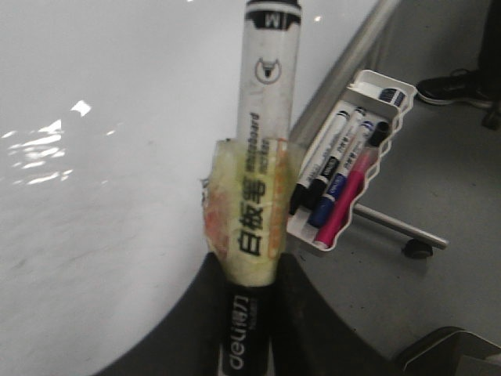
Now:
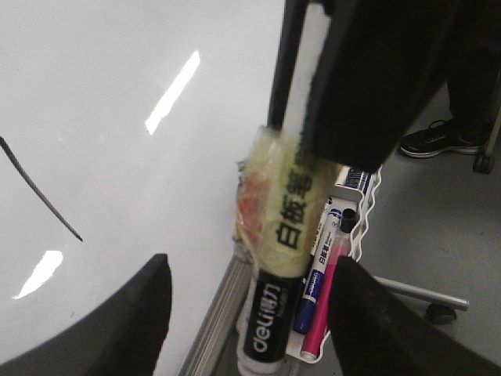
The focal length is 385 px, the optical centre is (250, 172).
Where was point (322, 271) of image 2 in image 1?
[346, 175]
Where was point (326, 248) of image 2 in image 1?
[353, 156]
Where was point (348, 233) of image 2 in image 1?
[376, 146]
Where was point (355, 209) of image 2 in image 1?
[389, 123]
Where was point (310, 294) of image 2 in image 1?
[330, 193]
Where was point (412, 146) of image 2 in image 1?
[429, 92]
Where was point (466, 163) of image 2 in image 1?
[477, 116]
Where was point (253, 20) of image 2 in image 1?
out of view
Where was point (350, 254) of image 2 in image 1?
[376, 164]
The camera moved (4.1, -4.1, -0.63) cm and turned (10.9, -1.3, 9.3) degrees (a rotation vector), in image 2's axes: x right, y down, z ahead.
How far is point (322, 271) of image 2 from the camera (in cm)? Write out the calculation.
Same point in image 1: (346, 175)
Lens distortion: small
Corrected for the turn = (346, 175) rotated by (-10.9, 1.3, -9.3) degrees = (362, 232)
Parallax in x = 362 - 322 = 40 px
Pixels from centre = 362 - 250 = 112 px
Depth = (focal length * move right - pixels from centre * move ahead) / parallax = (385 * 4.1 - 112 * (-0.63)) / 40 = (1578.5 - (-70.56)) / 40 = 1649.06 / 40 = 41.2 cm
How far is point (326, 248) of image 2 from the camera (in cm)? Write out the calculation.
Same point in image 1: (353, 156)
Lens distortion: small
Corrected for the turn = (353, 156) rotated by (-10.9, 1.3, -9.3) degrees = (365, 212)
Parallax in x = 365 - 326 = 39 px
Pixels from centre = 365 - 250 = 115 px
Depth = (focal length * move right - pixels from centre * move ahead) / parallax = (385 * 4.1 - 115 * (-0.63)) / 39 = (1578.5 - (-72.45)) / 39 = 1650.95 / 39 = 42.3 cm
